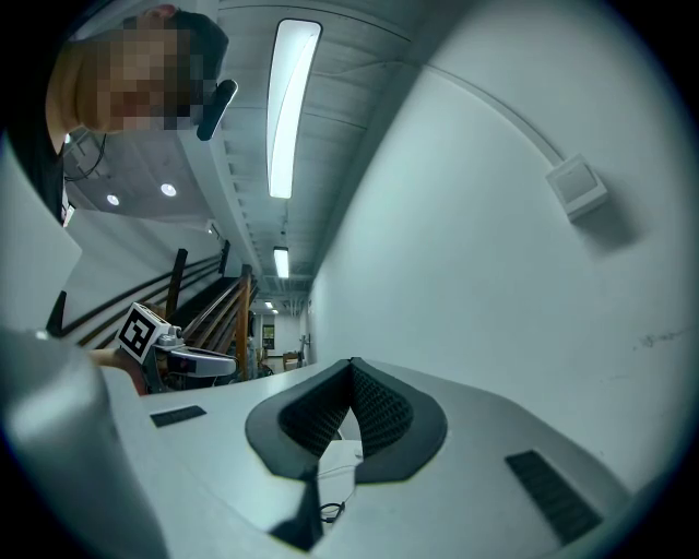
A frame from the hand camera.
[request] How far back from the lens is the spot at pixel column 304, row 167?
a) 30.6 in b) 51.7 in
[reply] b)
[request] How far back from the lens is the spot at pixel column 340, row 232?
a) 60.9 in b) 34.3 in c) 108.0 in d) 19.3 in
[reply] a)
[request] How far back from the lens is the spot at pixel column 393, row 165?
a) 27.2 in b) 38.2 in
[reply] a)
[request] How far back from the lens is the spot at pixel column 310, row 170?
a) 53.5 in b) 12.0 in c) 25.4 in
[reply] a)
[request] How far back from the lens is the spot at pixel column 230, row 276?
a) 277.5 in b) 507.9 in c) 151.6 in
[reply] c)
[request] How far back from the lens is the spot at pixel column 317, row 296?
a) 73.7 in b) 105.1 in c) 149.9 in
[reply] b)
